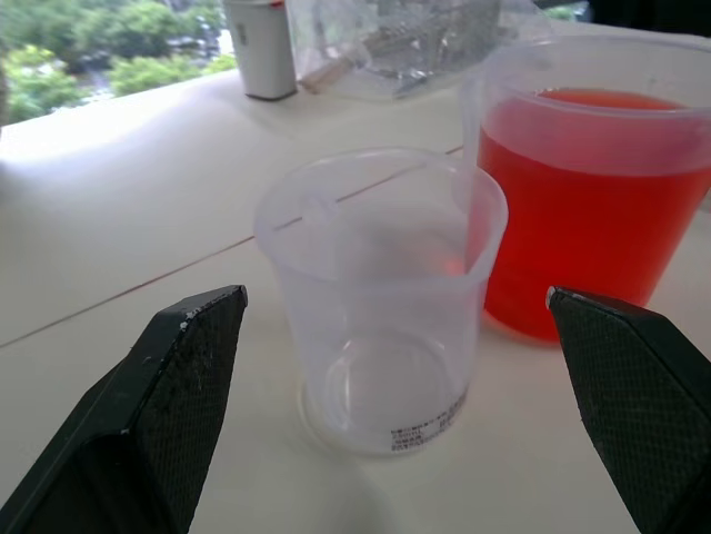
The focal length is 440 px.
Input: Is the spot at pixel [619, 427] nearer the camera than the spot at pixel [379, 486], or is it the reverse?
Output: Closer: the spot at pixel [619, 427]
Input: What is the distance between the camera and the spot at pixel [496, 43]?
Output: It's 45.4 cm away.
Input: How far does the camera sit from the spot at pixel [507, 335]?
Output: Close to 17.5 cm.
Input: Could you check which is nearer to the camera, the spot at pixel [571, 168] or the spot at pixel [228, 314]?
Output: Pretty sure it's the spot at pixel [228, 314].
